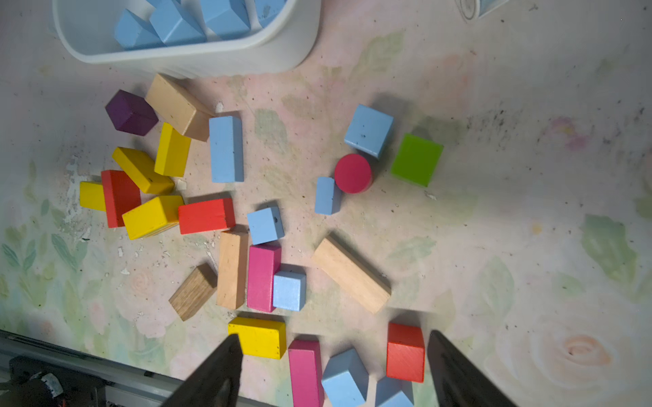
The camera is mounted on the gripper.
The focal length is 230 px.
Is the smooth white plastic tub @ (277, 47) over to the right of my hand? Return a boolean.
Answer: false
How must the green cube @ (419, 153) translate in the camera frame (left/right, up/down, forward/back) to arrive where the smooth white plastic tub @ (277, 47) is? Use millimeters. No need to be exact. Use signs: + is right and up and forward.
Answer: (-106, +76, +4)
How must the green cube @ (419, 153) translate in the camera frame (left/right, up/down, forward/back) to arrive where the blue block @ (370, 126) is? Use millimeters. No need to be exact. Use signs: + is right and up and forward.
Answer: (-35, +22, +9)
